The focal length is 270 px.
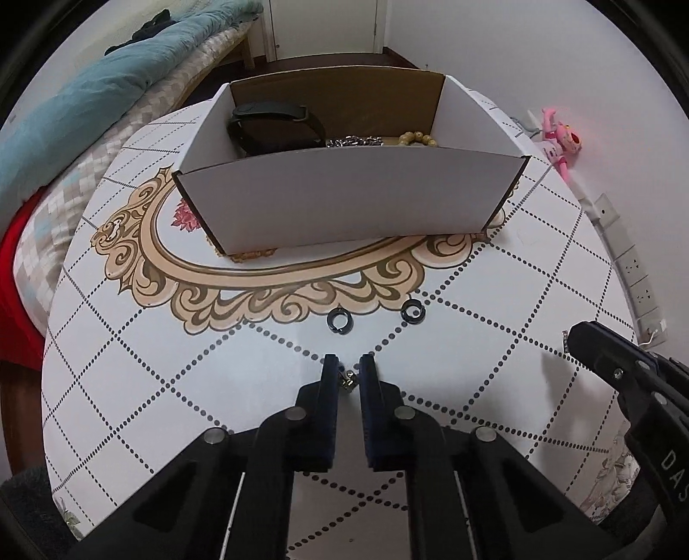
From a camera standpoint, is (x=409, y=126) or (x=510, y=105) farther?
(x=510, y=105)

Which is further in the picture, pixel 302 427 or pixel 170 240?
pixel 170 240

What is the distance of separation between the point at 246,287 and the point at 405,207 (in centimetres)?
10.1

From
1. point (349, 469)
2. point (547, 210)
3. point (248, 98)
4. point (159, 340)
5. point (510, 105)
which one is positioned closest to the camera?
point (349, 469)

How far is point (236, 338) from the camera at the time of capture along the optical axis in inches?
5.28

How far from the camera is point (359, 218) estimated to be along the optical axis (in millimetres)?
141

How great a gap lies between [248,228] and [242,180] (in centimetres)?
3.6

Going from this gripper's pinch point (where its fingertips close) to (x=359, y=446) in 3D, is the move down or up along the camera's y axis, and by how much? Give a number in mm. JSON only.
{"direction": "down", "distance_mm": 40}

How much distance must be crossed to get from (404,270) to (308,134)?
116 millimetres

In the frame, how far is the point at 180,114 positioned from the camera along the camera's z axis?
0.252 m

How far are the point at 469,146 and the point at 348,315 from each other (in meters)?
0.145

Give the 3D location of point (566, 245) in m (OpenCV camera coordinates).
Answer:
(0.189, -0.041, 0.167)

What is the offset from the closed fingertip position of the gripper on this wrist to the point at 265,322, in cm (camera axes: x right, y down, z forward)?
(-4.3, -1.9, 0.8)

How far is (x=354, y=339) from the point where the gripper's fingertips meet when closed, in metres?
0.013

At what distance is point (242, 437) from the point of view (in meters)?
0.072

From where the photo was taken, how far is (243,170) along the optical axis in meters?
0.098

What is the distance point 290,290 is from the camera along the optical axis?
0.146m

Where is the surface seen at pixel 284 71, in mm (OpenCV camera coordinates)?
(-45, -163, 140)

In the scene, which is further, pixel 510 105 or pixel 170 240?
pixel 510 105

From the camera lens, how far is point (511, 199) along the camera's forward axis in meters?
0.184

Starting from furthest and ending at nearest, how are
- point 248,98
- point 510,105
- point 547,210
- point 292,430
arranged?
1. point 510,105
2. point 547,210
3. point 248,98
4. point 292,430

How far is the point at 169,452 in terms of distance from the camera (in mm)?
104

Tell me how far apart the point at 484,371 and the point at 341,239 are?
0.114 meters

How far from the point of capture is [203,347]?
0.131 meters

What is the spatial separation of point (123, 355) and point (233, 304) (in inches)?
3.58

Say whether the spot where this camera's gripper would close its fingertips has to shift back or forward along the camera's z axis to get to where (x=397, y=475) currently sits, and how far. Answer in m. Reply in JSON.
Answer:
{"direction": "back", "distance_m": 0.024}

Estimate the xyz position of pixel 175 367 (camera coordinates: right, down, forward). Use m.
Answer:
(-0.099, 0.043, 0.125)
